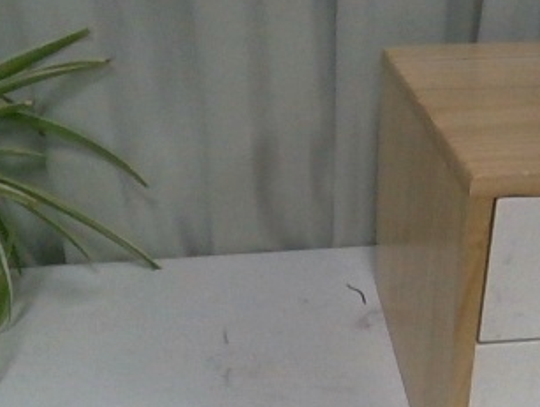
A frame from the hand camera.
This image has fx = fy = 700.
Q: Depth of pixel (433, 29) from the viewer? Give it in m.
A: Its depth is about 0.569 m.
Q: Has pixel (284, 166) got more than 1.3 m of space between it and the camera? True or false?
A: false
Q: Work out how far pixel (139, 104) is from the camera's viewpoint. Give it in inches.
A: That's 23.7 in.
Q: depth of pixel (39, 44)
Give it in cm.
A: 57.0 cm or so.
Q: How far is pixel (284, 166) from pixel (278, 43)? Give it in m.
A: Roughly 0.106 m.
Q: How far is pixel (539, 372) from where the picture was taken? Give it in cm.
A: About 34.9 cm.
